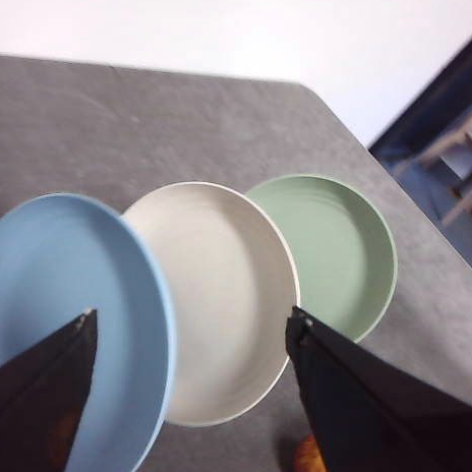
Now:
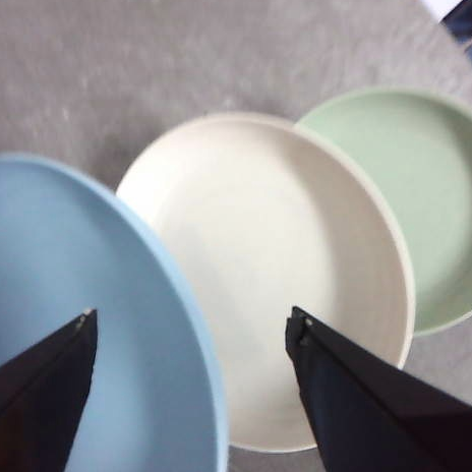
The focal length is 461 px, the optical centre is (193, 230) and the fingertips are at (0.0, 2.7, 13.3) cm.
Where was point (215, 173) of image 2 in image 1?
[177, 222]
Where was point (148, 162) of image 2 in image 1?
[131, 216]
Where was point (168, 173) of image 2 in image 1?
[145, 224]
